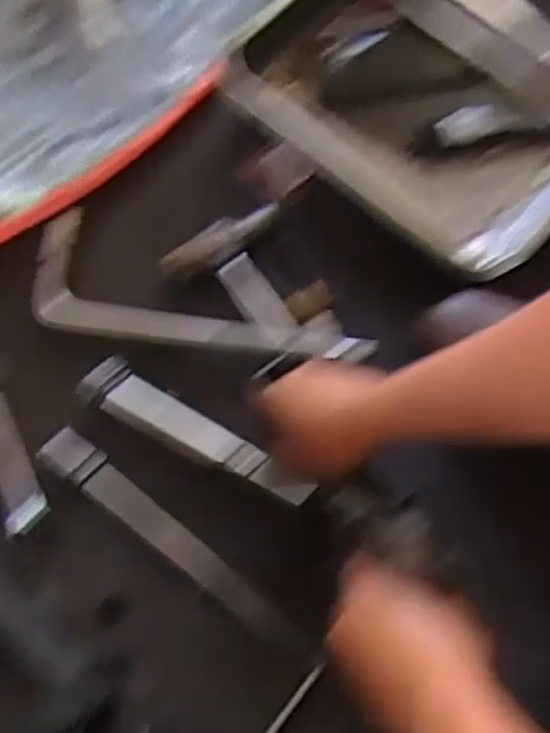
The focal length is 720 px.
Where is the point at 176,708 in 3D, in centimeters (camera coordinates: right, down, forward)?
(-8.0, 27.6, 56.2)

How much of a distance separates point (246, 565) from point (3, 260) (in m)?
0.376

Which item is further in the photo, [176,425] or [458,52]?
[458,52]

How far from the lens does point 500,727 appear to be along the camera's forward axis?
0.328 metres

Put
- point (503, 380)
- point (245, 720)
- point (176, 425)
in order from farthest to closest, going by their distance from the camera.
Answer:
point (176, 425), point (245, 720), point (503, 380)

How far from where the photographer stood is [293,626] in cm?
58.2

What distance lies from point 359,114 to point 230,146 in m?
0.162

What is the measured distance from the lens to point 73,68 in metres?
0.787

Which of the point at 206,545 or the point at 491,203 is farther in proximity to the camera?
the point at 491,203

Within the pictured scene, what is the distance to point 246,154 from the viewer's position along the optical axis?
733 millimetres

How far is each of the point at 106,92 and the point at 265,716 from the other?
645mm

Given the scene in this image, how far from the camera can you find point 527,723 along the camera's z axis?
32.5 cm

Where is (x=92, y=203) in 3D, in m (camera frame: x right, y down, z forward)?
(-0.180, -0.159, 0.725)

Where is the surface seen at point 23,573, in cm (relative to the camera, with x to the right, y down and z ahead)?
(-21.4, 17.7, 60.3)

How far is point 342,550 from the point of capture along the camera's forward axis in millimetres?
582

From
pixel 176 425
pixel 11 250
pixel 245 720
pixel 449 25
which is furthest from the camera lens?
pixel 449 25

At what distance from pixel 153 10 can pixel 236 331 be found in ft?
1.495

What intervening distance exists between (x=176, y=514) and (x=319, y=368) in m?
0.190

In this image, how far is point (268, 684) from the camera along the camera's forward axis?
0.572m

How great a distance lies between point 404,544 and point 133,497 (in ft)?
0.789

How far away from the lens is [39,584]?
600mm

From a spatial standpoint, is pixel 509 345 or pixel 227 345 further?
pixel 227 345

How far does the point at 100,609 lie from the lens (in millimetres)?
593
